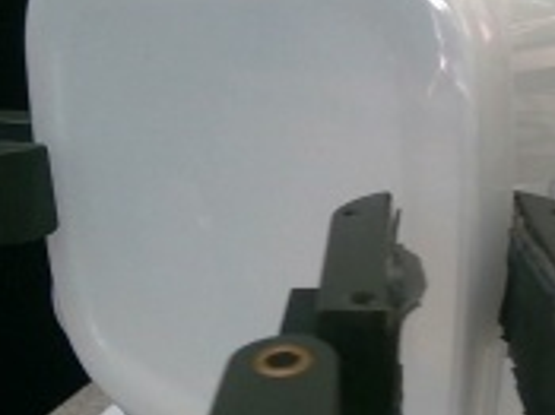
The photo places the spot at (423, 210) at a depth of 101mm.
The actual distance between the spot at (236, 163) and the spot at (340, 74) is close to 46mm.
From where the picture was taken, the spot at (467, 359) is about 100mm away.
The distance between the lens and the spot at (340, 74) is 116mm.
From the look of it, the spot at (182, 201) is 173mm from the camera.
